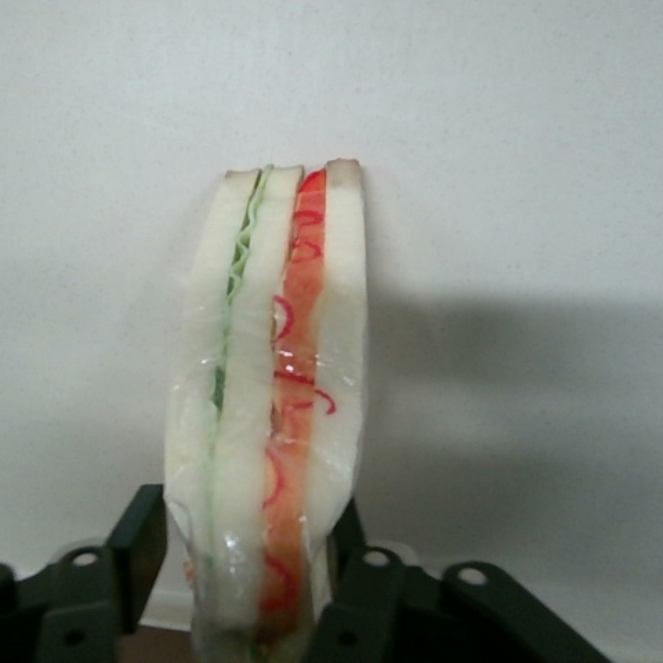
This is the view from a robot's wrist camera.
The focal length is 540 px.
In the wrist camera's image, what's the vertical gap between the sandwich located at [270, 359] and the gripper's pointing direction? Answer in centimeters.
Approximately 5.1 cm up.
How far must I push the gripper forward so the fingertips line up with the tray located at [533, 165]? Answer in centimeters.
Looks like 2.3 cm.
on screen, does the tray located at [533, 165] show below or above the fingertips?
In the picture, the tray located at [533, 165] is above the fingertips.
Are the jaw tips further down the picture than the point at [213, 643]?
No.
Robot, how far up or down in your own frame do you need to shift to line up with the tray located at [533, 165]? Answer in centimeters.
Target offset 10.5 cm up.
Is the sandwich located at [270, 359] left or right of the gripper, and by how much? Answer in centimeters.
Maybe 0.7 cm right.
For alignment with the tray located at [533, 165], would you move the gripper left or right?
The tray located at [533, 165]? right.
